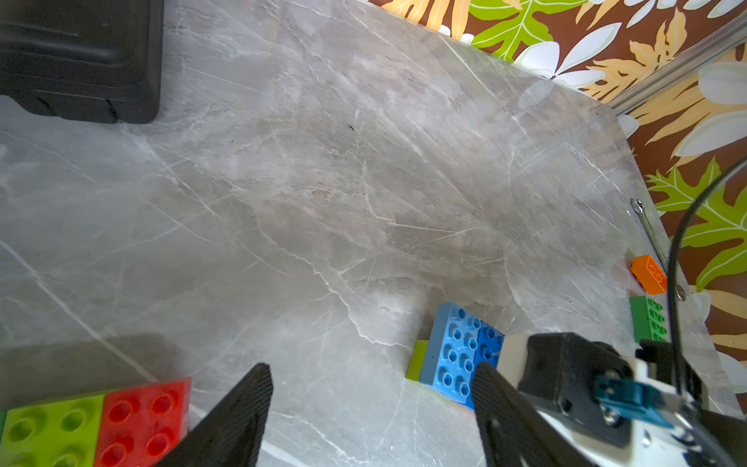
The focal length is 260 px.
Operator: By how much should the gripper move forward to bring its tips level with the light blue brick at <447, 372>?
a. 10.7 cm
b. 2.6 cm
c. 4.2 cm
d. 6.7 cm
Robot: d. 6.7 cm
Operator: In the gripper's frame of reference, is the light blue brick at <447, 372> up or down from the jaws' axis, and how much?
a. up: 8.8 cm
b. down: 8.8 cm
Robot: b. down: 8.8 cm
